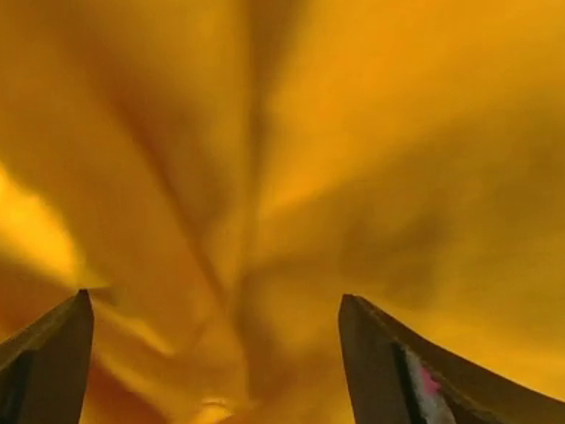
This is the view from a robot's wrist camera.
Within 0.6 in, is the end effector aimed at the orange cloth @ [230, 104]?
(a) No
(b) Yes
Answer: (a) No
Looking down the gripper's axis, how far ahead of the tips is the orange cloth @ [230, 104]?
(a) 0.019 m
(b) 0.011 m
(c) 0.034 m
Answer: (c) 0.034 m
